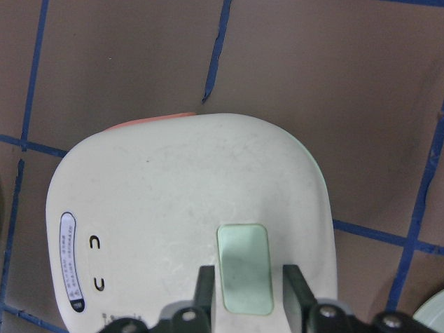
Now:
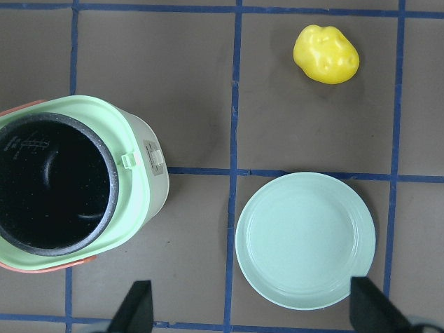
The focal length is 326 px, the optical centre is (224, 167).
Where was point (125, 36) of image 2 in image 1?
[291, 26]
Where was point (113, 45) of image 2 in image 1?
[272, 37]
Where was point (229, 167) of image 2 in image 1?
[405, 235]
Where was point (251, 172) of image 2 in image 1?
[439, 250]
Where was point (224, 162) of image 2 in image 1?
[399, 226]
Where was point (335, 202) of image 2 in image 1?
out of view
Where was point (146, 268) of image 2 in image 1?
out of view
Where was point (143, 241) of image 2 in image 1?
hidden
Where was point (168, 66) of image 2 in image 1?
[345, 77]
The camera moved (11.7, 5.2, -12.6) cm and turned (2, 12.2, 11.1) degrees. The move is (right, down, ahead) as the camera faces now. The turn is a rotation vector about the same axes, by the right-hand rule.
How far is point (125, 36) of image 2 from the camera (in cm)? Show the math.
Same point in image 1: (291, 26)
Lens distortion: small
With the camera's turn undone = (291, 26) rotated by (-2, -12.2, -11.1) degrees = (194, 38)
Shift in x = 194 - 125 = 69 px
Pixels from centre = 194 - 224 = -30 px
Depth = (focal length · move right - pixels from centre · move ahead) / shift = (326 · 11.7 - (-30) · (-12.6)) / 69 = (3814.2 - 378) / 69 = 3436.2 / 69 = 49.8 cm
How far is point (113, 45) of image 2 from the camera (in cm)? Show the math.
Same point in image 1: (272, 37)
Lens distortion: small
With the camera's turn undone = (272, 37) rotated by (-2, -12.2, -11.1) degrees = (178, 50)
Shift in x = 178 - 113 = 65 px
Pixels from centre = 178 - 224 = -46 px
Depth = (focal length · move right - pixels from centre · move ahead) / shift = (326 · 11.7 - (-46) · (-12.6)) / 65 = (3814.2 - 579.6) / 65 = 3234.6 / 65 = 49.8 cm
